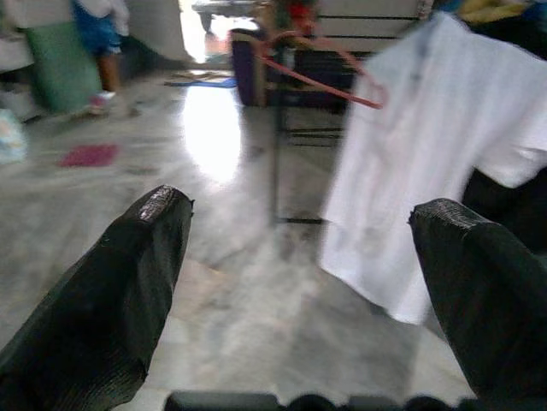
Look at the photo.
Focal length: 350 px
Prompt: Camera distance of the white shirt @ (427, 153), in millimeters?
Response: about 657 mm

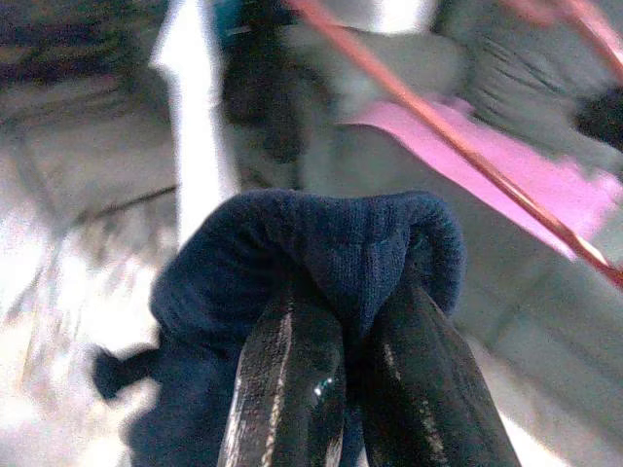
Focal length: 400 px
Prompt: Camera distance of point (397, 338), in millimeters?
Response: about 62 mm

